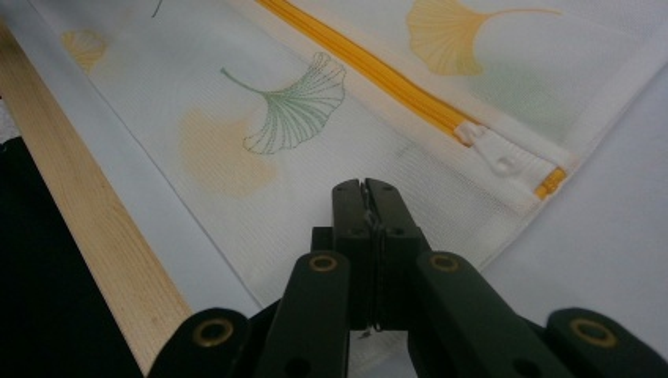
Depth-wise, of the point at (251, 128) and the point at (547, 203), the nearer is the point at (547, 203).
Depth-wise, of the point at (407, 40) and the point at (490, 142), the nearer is the point at (490, 142).
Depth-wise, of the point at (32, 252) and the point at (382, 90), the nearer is the point at (382, 90).
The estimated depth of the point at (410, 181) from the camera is 12.1 cm.
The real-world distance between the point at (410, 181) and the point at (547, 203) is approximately 4.4 cm.
